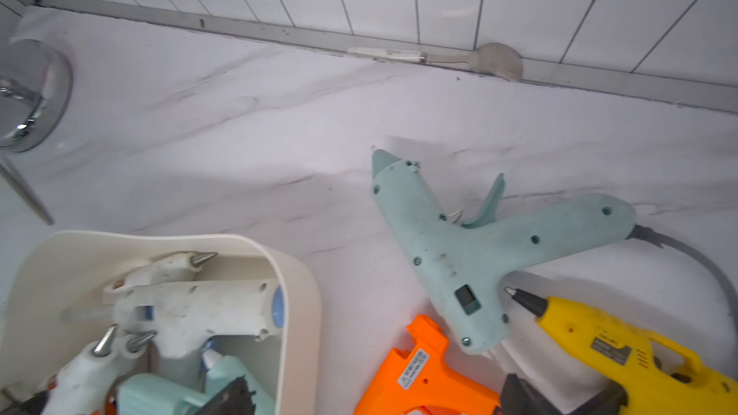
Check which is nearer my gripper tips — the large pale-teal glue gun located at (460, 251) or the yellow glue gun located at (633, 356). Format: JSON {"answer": "large pale-teal glue gun"}
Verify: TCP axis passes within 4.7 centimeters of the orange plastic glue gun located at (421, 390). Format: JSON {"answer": false}
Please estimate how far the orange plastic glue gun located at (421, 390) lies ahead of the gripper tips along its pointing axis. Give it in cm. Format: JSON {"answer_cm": 7}
